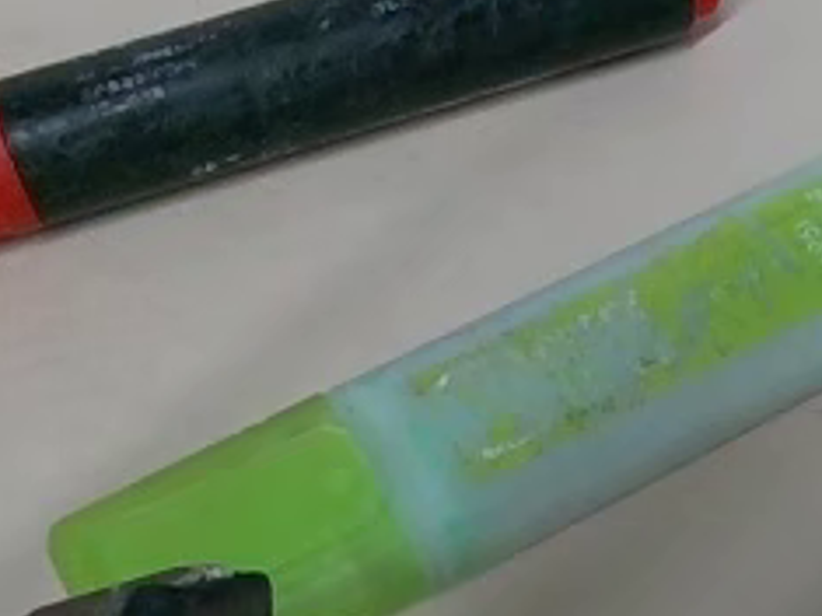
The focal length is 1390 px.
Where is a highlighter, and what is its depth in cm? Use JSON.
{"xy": [400, 484], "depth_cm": 13.8}
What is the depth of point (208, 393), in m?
0.151
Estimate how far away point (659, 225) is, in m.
0.163
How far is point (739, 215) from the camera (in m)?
0.156
